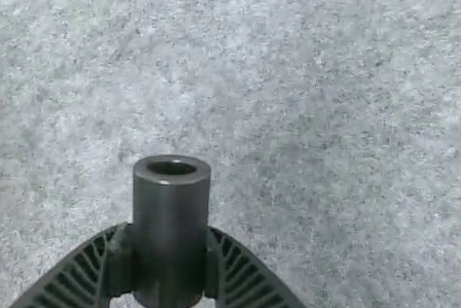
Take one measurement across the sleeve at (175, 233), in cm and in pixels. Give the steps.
Real size ~ 1.8 cm
Endpoints: (134, 232), (205, 234)
Apparent size = sqrt((205 - 134)**2 + (234 - 232)**2) = 71 px
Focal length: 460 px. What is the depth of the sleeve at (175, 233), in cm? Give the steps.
Depth = focal length * real size / apparent size = 460 * 1.8 / 71 = 11.7 cm
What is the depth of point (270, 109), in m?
0.25
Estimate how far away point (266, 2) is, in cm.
28.0
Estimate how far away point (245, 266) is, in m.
0.11
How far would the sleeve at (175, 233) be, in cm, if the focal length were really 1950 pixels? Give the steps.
Depth = focal length * real size / apparent size = 1950 * 1.8 / 71 = 49.4 cm
